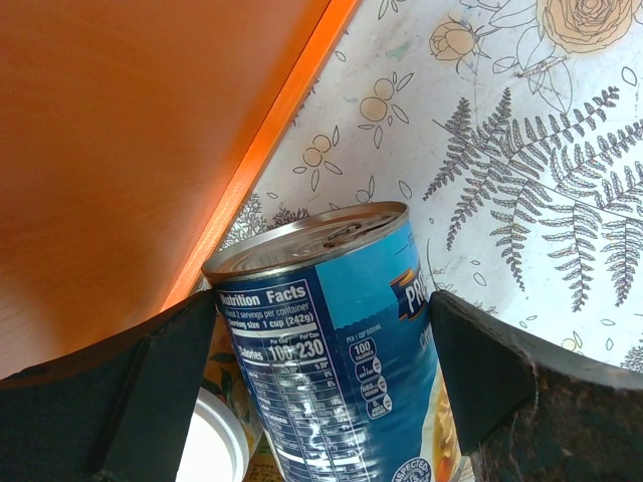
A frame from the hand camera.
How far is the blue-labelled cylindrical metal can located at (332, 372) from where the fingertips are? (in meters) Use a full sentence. The distance separating the blue-labelled cylindrical metal can located at (332, 372) from the fingertips is 0.036m.
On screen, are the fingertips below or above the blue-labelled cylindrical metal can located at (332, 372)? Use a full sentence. The fingertips appear above the blue-labelled cylindrical metal can located at (332, 372) in the shot.
